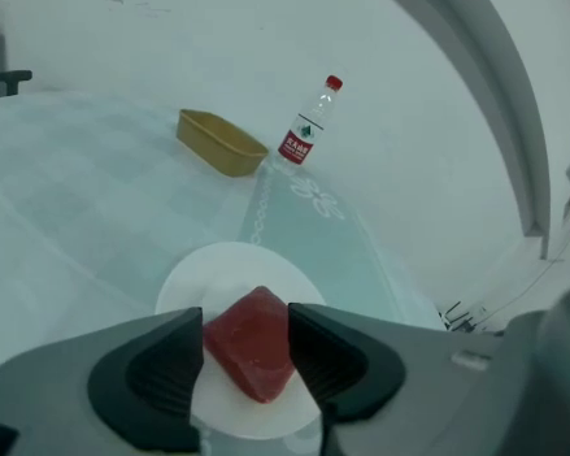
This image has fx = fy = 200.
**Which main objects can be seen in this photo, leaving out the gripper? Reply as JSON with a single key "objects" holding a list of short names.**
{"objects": ["plate", "red item", "bottle", "open container", "tablecloth"]}

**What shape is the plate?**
Round

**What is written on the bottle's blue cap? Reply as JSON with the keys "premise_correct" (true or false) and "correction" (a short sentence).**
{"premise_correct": false, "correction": "The bottle's cap is red, not blue, and no writing can be made out on it."}

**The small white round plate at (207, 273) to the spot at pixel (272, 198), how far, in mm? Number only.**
197

